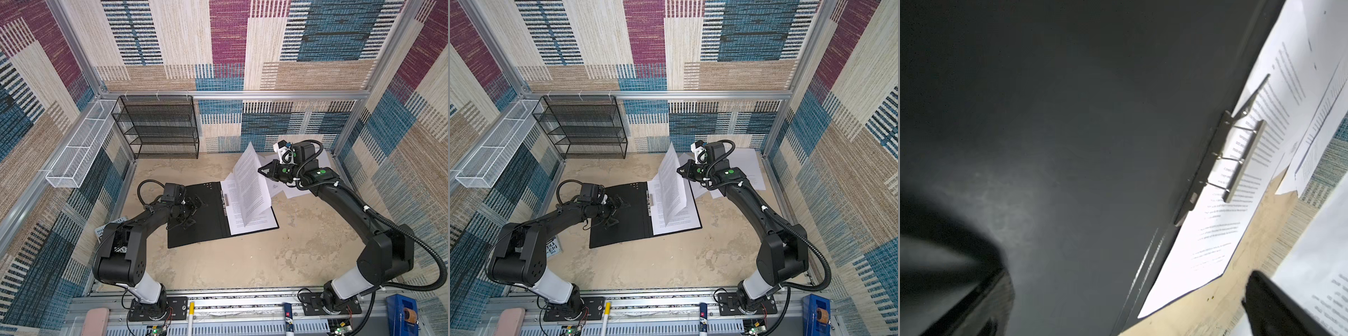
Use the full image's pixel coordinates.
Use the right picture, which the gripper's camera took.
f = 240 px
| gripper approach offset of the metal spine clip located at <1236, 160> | 11cm |
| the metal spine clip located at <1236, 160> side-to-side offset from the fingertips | 9cm to the right |
